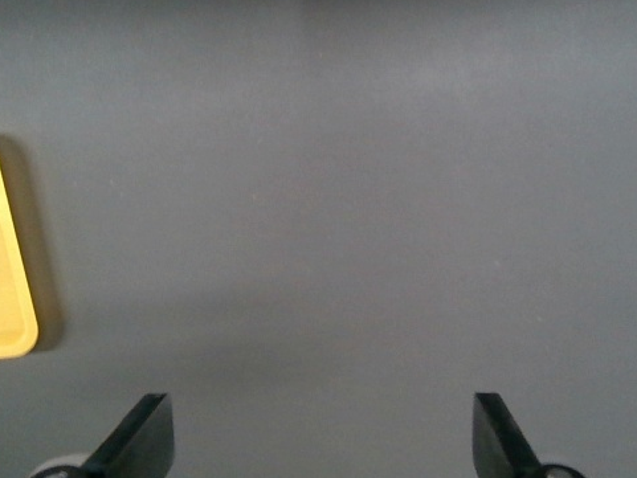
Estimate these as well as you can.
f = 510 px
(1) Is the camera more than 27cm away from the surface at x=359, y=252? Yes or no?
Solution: yes
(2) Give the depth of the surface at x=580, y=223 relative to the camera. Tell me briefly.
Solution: Around 57.6cm.
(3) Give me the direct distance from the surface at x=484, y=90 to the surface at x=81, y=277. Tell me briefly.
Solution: 51.8cm
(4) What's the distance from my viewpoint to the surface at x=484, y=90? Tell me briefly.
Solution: 55.5cm, roughly.
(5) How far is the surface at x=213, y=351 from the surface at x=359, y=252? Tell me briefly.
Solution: Around 21.7cm, point to point.
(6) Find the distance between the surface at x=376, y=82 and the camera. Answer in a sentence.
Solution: I'd estimate 56.2cm.
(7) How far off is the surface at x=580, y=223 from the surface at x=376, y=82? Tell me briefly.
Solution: roughly 28.5cm
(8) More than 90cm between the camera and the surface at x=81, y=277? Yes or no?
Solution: no
